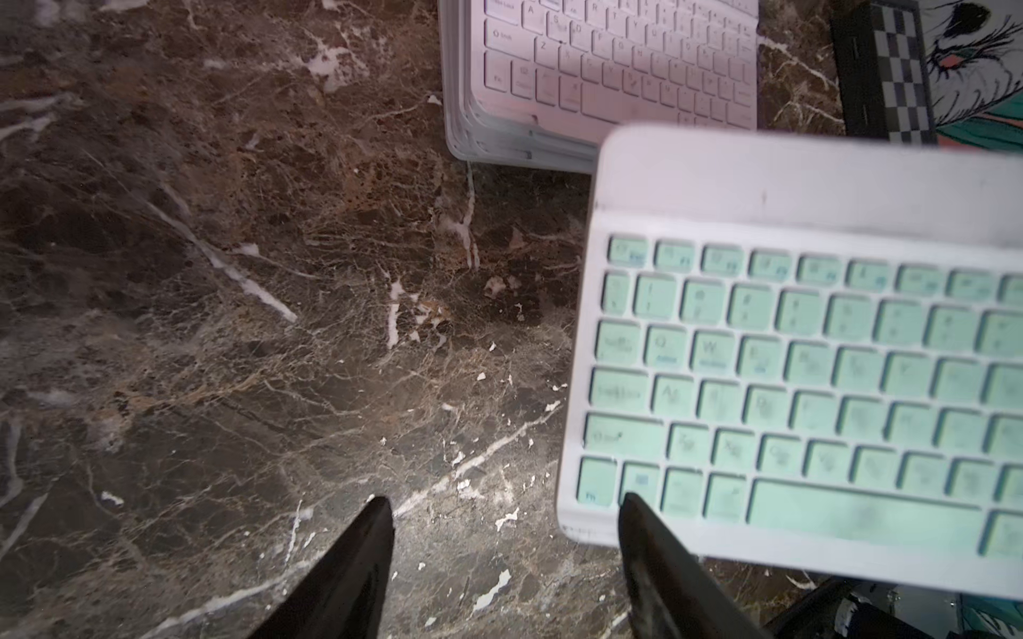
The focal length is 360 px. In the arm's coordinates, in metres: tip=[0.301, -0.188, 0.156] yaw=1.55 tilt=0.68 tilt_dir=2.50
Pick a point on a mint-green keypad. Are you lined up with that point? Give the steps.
Mint-green keypad: pixel (751, 307)
Where the gripper would land if lowered vertically: (406, 413)
Offset right in the picture ≈ 0.094 m
Offset up in the picture ≈ 0.054 m
Picture right, in the arm's axes = (cos(yaw), sin(yaw)) = (cos(1.55), sin(1.55)) = (0.021, 1.000)
Picture up, in the arm's axes = (-sin(yaw), cos(yaw)) = (-1.000, 0.021)
Move = offset right × picture right + offset up × picture up = 0.094 × (0.021, 1.000) + 0.054 × (-1.000, 0.021) = (-0.052, 0.095) m
Target = tip + move = (0.301, -0.188) + (-0.052, 0.095) = (0.249, -0.093) m
Length of the move = √((-0.052)² + 0.095²) = 0.108 m
Lined up (within 0.02 m)? 0.108 ≥ 0.02, so no
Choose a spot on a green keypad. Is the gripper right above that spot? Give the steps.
Green keypad: pixel (801, 307)
Where the gripper would land if lowered vertically: (406, 413)
Offset right in the picture ≈ 0.109 m
Offset up in the picture ≈ 0.053 m
Picture right, in the arm's axes = (cos(yaw), sin(yaw)) = (cos(1.55), sin(1.55)) = (0.021, 1.000)
Picture up, in the arm's axes = (-sin(yaw), cos(yaw)) = (-1.000, 0.021)
Move = offset right × picture right + offset up × picture up = 0.109 × (0.021, 1.000) + 0.053 × (-1.000, 0.021) = (-0.051, 0.110) m
Target = tip + move = (0.301, -0.188) + (-0.051, 0.110) = (0.250, -0.078) m
Length of the move = √((-0.051)² + 0.110²) = 0.121 m
Lined up (within 0.02 m)? 0.121 ≥ 0.02, so no
